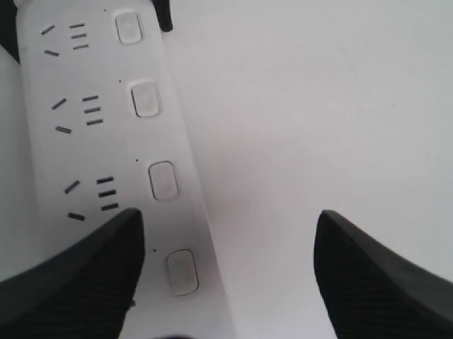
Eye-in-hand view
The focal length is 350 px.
**If the sockets were removed, would the number of items to the right of the gripper, from the camera's view, go down?**
No

**If a horizontal line sweeps down the photo from its top edge, which would it touch first, the sockets or the switch?**
The sockets

**The arm nudges the switch directly toward the sockets. In which image direction does the switch move, right or left?**
Left

